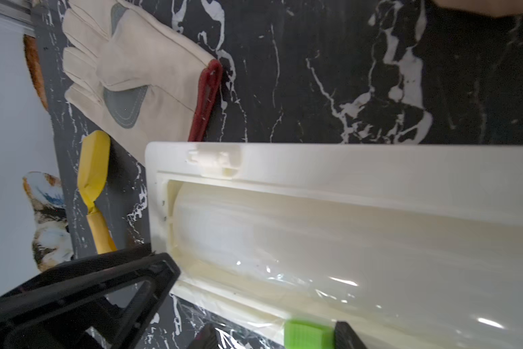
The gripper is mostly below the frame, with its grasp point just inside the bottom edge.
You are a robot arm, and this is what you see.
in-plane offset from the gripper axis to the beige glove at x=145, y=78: 13.2 centimetres to the left; 9.3 centimetres up
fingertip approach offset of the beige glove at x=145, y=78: 19.0 centimetres
